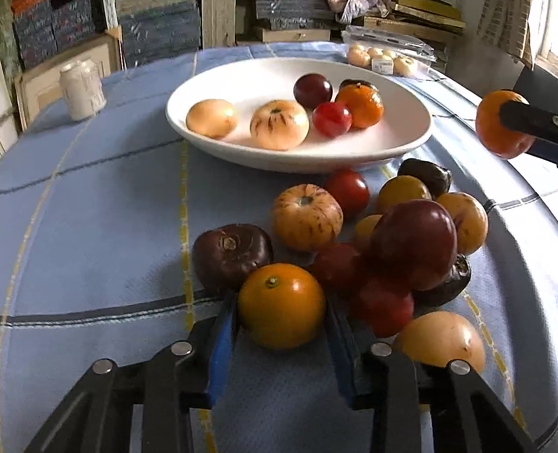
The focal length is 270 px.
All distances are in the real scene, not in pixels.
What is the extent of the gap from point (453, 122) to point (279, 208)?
0.309m

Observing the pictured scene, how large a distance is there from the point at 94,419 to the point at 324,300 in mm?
97

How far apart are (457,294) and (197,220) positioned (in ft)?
0.538

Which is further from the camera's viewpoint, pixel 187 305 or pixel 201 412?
pixel 187 305

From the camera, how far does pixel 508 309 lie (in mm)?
123

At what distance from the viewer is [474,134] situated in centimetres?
27.6

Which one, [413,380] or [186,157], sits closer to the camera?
[413,380]

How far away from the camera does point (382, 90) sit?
0.919ft

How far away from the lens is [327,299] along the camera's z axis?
112 millimetres

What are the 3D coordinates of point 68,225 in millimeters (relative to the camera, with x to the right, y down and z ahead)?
(-168, -1, 169)

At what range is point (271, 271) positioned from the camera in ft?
0.365

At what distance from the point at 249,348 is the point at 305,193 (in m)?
0.085

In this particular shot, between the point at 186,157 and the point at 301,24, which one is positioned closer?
the point at 186,157

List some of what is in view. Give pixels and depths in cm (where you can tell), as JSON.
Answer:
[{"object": "orange", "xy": [281, 311], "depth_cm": 10.2}, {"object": "bowl", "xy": [404, 140]}, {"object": "can", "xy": [82, 89], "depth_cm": 27.2}, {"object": "counter", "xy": [83, 237], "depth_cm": 16.1}]

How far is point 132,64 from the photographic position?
39.55 inches

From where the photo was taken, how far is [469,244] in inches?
5.33

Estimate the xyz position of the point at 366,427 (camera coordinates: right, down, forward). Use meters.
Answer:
(0.039, 0.089, 0.091)

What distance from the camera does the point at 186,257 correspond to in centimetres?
15.3
